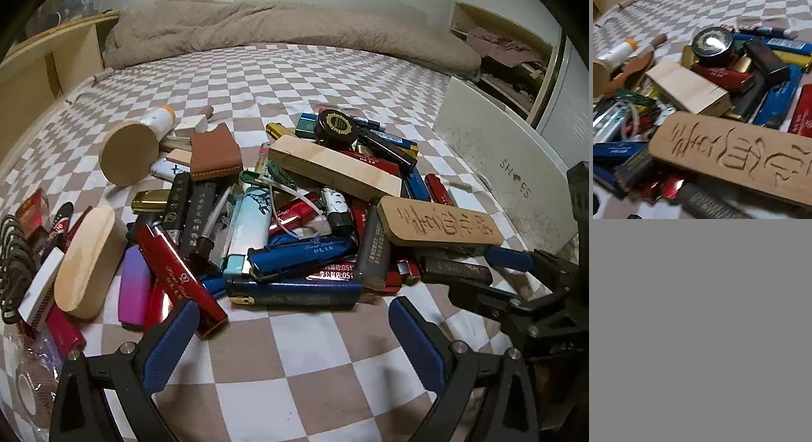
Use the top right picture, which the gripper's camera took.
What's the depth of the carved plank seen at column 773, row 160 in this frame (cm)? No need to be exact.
11 centimetres
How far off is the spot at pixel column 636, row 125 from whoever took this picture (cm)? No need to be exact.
20 centimetres
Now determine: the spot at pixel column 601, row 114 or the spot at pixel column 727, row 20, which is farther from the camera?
The spot at pixel column 727, row 20
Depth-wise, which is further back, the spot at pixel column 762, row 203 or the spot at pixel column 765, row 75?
The spot at pixel column 765, row 75
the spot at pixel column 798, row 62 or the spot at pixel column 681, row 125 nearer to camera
The spot at pixel column 681, row 125
